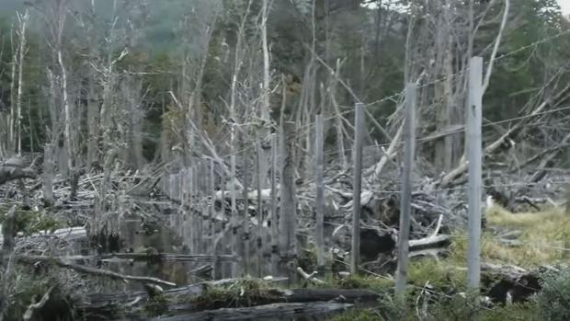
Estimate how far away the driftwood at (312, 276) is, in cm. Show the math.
Edge pixels: (296, 268), (325, 282)
Real span ~ 35.9 cm
Span in the image = sqrt((325 - 296)**2 + (282 - 268)**2) = 32 px
Focal length ~ 740 px
Depth = focal length * real span / span in the image = 740 * 35.9 / 32 = 830.2 cm
